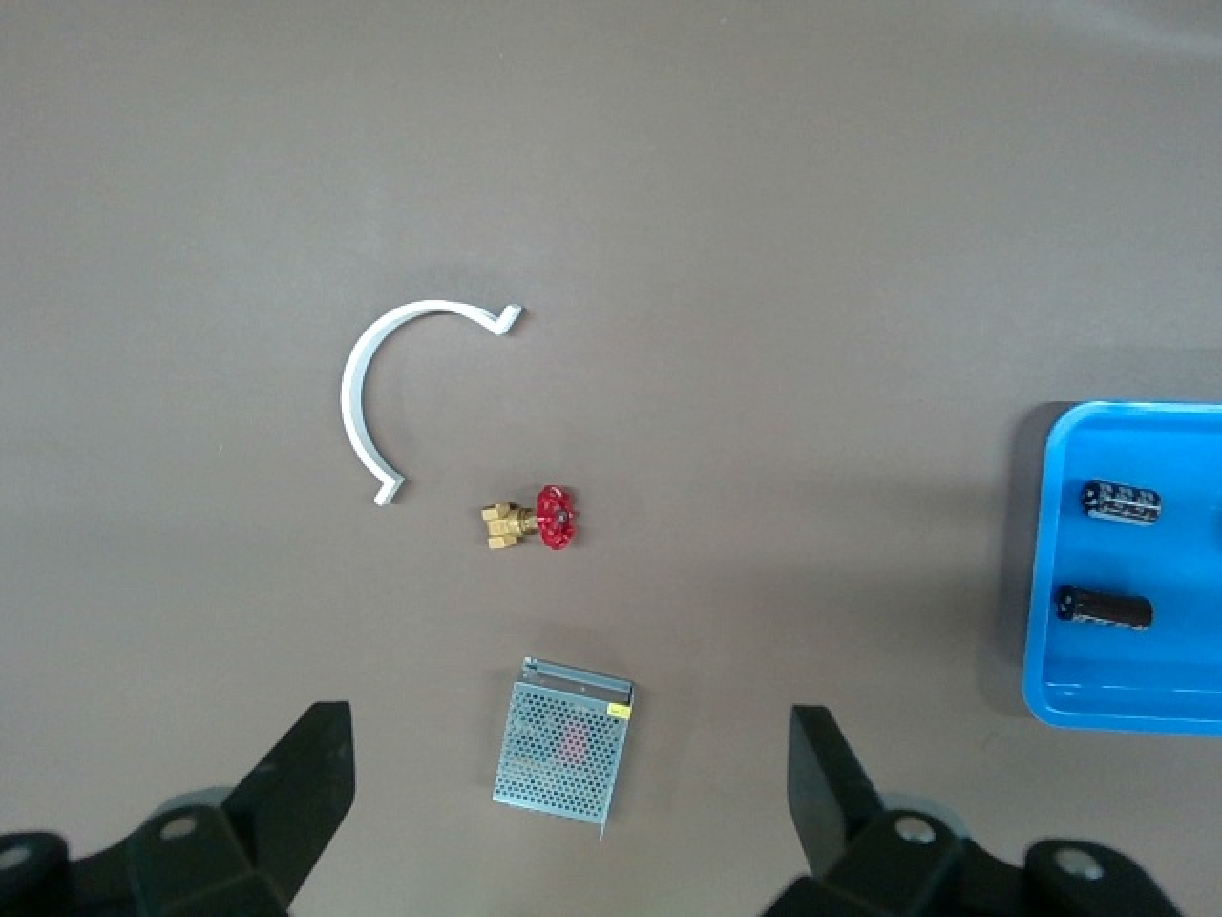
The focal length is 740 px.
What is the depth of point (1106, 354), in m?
0.582
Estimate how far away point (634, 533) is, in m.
0.626
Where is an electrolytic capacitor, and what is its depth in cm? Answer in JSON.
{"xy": [1131, 505], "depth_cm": 56.7}
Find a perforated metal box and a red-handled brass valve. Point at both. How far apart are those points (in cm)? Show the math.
Perforated metal box: pixel (566, 726), depth ~ 61.8 cm
Red-handled brass valve: pixel (554, 516), depth ~ 58.4 cm
Offset in the image plane ~ 17.8 cm
Depth offset = 61.8 - 58.4 = 3.4 cm
Straight-line distance = sqrt(offset in the image plane**2 + depth offset**2) = sqrt(17.8**2 + 3.4**2) = 18.1 cm
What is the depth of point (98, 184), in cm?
61.8
